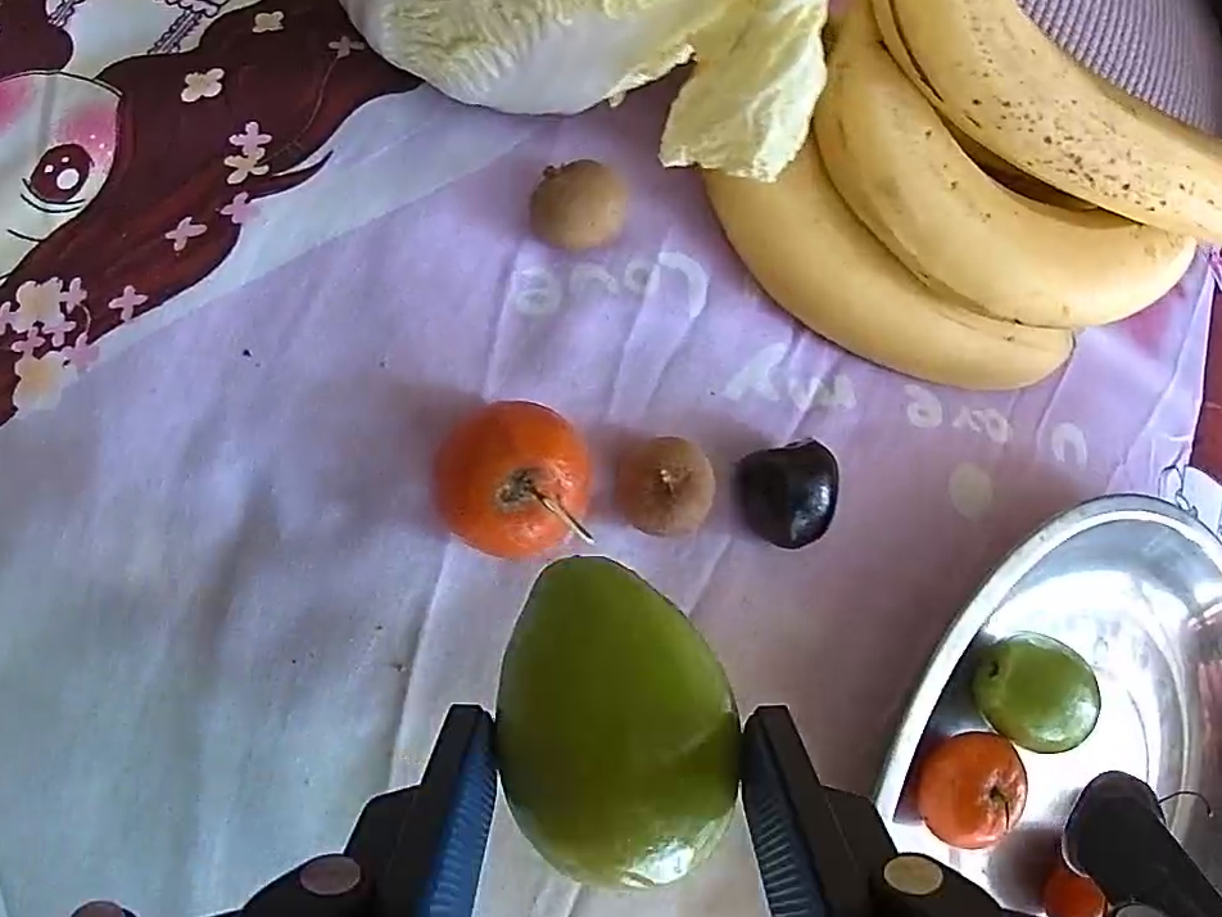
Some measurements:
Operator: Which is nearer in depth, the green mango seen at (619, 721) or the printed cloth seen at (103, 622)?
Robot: The green mango
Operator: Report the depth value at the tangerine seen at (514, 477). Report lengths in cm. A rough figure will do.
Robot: ~18 centimetres
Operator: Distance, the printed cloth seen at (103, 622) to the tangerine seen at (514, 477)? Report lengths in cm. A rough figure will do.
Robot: ~12 centimetres
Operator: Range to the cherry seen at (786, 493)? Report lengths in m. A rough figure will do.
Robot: ~0.21 metres
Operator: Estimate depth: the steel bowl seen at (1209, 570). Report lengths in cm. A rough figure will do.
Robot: ~25 centimetres
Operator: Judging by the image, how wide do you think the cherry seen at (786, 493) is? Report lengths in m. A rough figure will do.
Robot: ~0.03 metres
